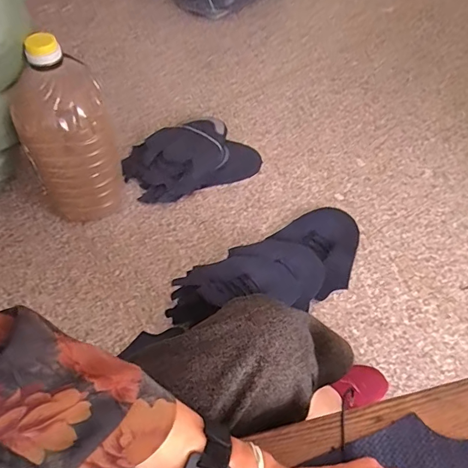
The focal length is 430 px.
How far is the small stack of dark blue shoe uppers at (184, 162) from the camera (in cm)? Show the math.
Edges: (125, 181), (245, 144)
Actual size ≈ 31.7 cm
Size in the image = √((245 - 125)² + (181 - 144)²) = 126 px
Depth = focal length × actual size / size in the image = 430 × 31.7 / 126 = 108.2 cm
